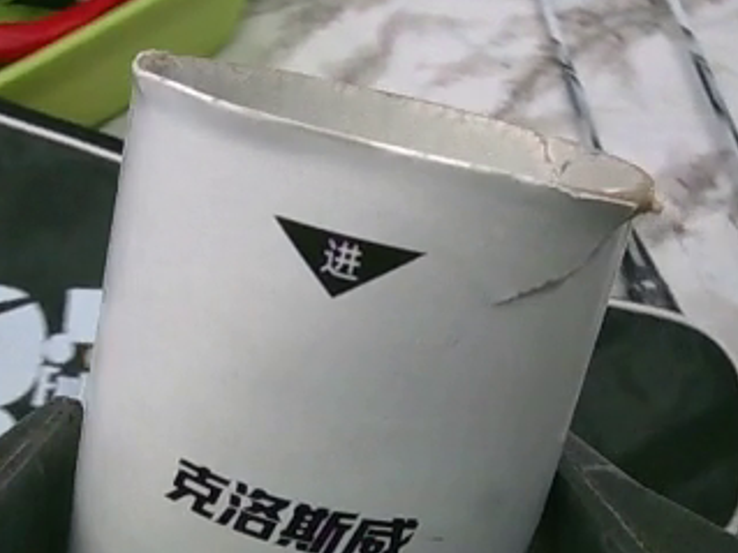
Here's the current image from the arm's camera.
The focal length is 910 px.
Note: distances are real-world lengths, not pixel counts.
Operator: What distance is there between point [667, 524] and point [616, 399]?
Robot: 28.3 centimetres.
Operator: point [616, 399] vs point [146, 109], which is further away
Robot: Point [616, 399].
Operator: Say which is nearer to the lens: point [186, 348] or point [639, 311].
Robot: Point [186, 348].
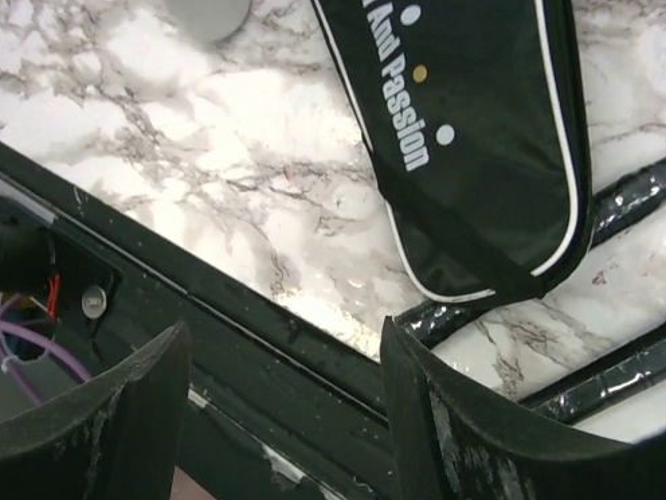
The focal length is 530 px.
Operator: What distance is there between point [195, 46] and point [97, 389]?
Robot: 40.8 centimetres.
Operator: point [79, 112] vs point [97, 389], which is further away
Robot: Point [79, 112].
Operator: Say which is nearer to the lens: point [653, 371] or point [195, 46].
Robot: Point [653, 371].
